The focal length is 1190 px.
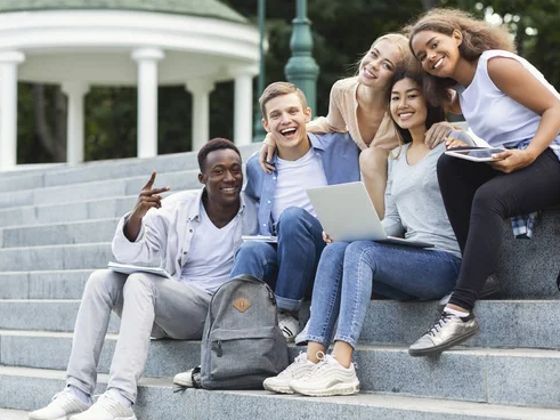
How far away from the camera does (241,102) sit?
19.4 m

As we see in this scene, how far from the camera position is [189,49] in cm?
1788

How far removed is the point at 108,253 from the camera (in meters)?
8.25

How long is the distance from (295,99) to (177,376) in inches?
58.1

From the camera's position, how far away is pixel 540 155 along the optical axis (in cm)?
511

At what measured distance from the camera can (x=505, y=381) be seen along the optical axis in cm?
470

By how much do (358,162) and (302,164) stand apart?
288 mm

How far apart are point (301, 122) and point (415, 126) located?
646 millimetres

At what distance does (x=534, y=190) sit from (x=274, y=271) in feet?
4.53

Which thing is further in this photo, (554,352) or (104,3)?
(104,3)

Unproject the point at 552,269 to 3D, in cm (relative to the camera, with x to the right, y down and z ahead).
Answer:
(124, 27, 541)

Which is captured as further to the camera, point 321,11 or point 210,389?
point 321,11

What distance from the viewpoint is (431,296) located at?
530 cm

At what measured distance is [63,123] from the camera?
94.7 ft

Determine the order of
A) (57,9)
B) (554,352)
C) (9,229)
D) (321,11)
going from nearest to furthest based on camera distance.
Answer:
(554,352)
(9,229)
(57,9)
(321,11)

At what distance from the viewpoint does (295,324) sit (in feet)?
18.8

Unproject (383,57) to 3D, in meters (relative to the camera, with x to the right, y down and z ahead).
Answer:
(0.50, -0.73, 5.71)

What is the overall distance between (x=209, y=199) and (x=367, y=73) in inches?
41.0

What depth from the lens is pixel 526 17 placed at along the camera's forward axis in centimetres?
1947

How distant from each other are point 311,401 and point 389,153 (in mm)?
1462

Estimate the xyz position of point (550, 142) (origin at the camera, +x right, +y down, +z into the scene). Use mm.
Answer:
(1141, -286, 5036)

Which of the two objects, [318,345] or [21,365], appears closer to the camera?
[318,345]

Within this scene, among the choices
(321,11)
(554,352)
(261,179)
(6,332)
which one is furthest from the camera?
(321,11)
